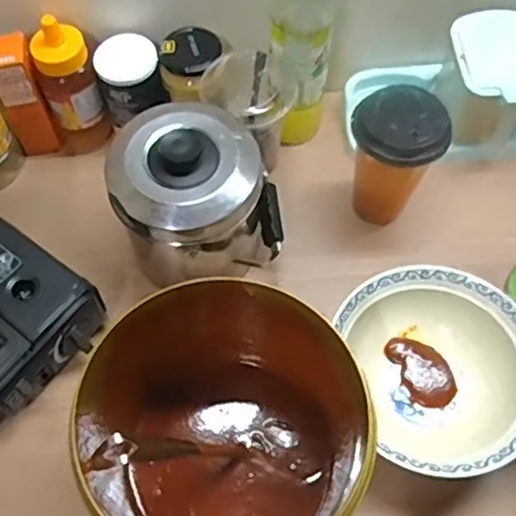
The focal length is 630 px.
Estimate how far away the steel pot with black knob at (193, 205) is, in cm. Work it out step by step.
Edges: (193, 102), (193, 279)
Real size ≈ 17.2 cm
Apparent size = 279 − 102 = 177 px
Depth = focal length × real size / apparent size = 630 × 17.2 / 177 = 61.2 cm
